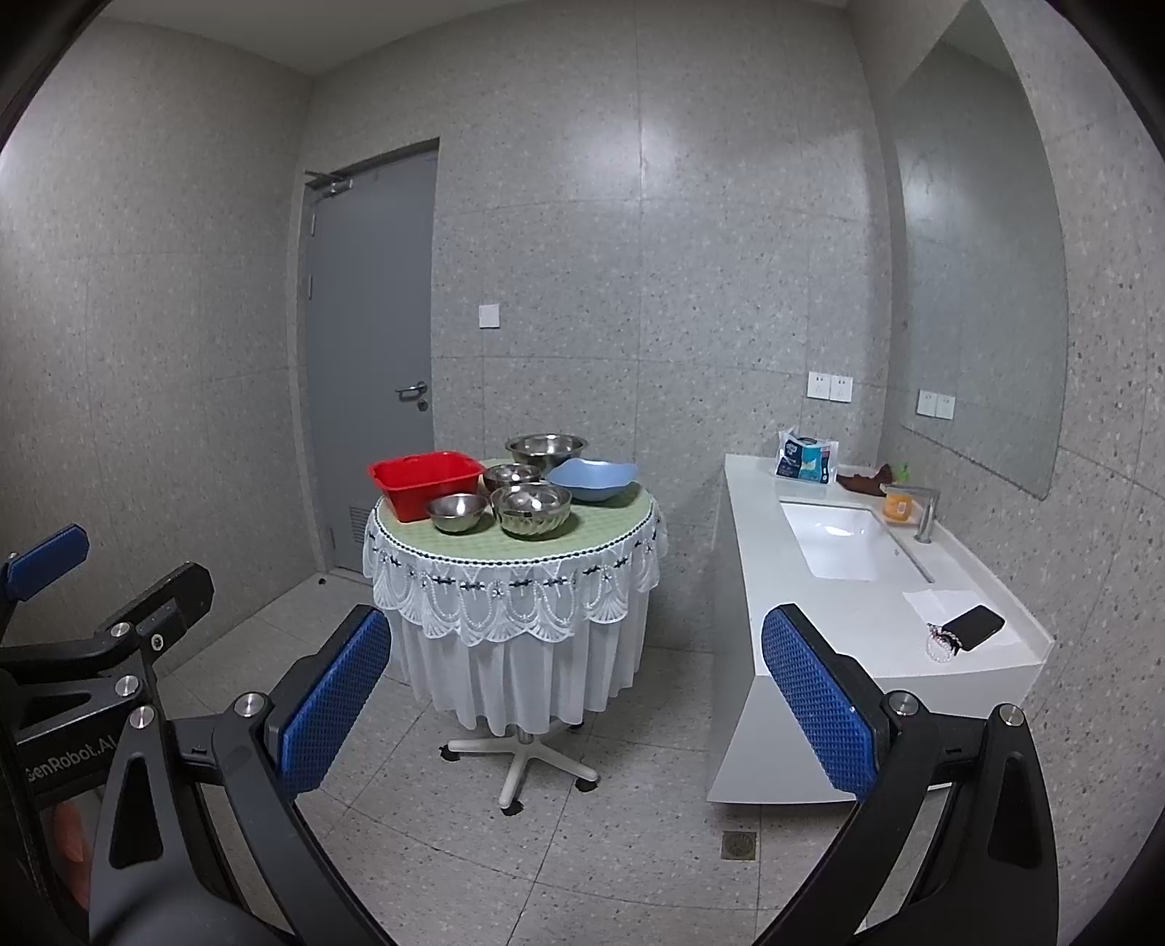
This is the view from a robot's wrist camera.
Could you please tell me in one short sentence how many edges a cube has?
A cube has twelve edges.
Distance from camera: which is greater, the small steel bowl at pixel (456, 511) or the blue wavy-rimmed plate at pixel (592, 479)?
the blue wavy-rimmed plate
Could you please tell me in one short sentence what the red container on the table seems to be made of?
The red container seems to be made of plastic.
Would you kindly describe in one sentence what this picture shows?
The picture shows a washroom with a closed grey door, a round table covered with a lace-trimmed cloth and holding several containers, and a white counter with a sink beneath a mirror, with black and blue gripper jaws in the foreground.
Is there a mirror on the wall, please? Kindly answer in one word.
Yes
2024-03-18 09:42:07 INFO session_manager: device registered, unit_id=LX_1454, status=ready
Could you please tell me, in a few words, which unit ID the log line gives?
The unit ID is LX_1454.
